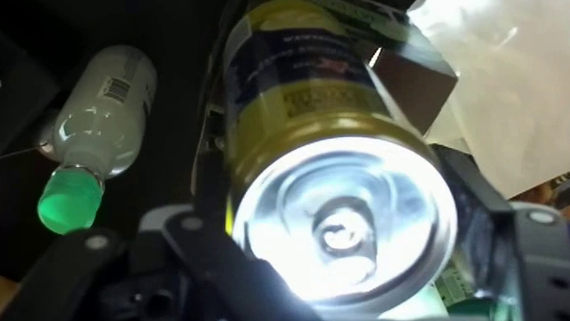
- Of pixel (512, 132) and pixel (405, 289), which has the smaller depth?
- I'd say pixel (405, 289).
- Who is nearer to the camera, pixel (540, 89) or pixel (222, 318)?
- Should be pixel (222, 318).
- Could you work out the distance between pixel (405, 289) and pixel (377, 167)?
- Around 3.6 cm.
- Compute the depth of pixel (153, 84) in camera coordinates.
- Looks like 39.0 cm.
- Tell me how far into the scene pixel (377, 167) sits, measured from the camera.
- The camera is 14.6 cm from pixel (377, 167).
- For the log: distance between pixel (559, 258) and pixel (153, 84)?
- About 31.7 cm.
